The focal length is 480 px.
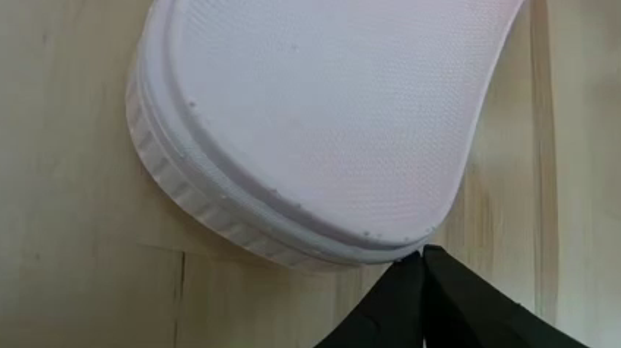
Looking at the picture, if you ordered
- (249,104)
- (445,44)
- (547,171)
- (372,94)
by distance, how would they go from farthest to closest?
(547,171)
(445,44)
(372,94)
(249,104)

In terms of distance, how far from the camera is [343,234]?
3.89 inches

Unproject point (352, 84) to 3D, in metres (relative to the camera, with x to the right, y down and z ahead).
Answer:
(0.010, -0.021, 0.110)

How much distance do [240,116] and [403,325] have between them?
0.048m

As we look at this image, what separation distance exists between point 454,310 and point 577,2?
232mm

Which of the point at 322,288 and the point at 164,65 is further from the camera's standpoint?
the point at 322,288

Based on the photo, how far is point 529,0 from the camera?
209 mm

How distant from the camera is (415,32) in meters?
0.128

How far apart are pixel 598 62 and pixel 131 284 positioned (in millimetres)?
246

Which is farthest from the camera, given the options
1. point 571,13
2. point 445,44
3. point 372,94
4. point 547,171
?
point 571,13

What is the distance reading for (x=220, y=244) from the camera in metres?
0.112

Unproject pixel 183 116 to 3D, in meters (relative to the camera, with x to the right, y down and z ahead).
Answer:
(-0.021, -0.010, 0.086)

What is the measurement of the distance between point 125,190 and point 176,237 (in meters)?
0.014

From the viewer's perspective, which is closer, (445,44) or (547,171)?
(445,44)

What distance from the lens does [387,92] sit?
0.381 ft

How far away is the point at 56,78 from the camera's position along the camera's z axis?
10.4cm

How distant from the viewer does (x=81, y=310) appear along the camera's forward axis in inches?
3.79

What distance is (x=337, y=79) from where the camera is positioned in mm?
108

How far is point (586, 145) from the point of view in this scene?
0.210 metres

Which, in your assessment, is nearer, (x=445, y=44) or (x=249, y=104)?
(x=249, y=104)

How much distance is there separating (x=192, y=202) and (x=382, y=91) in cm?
5.2

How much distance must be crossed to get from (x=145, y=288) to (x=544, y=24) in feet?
0.671

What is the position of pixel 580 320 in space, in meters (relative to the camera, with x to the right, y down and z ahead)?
(0.110, 0.060, 0.179)
